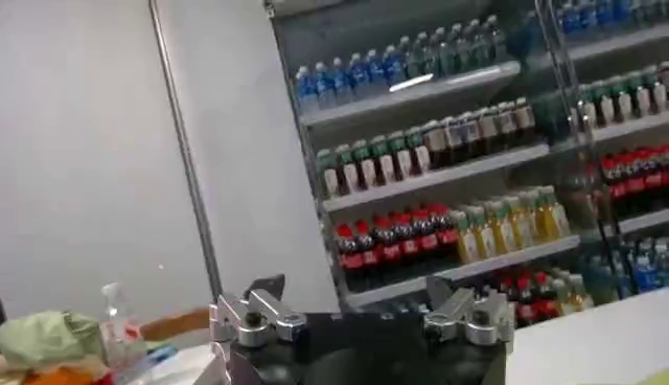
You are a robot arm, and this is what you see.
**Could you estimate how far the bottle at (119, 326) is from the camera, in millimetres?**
Around 692 millimetres.

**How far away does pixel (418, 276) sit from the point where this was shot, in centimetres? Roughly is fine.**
Estimated at 125 centimetres.

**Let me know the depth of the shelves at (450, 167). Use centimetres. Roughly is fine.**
Roughly 134 centimetres.

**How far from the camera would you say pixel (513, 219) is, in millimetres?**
Looks like 1301 millimetres.

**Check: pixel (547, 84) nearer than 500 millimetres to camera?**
No

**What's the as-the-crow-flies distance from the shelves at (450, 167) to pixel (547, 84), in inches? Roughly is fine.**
About 18 inches, straight-line.

